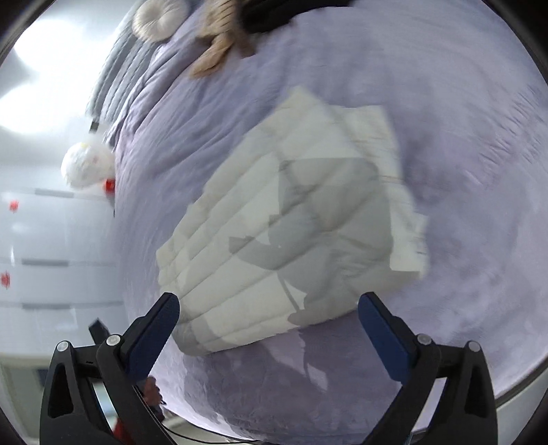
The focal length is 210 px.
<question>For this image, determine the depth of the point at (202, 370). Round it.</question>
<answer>33 cm.</answer>
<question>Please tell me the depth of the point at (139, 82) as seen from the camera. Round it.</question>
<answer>87 cm.</answer>
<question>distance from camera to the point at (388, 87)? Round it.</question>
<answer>17 cm.</answer>
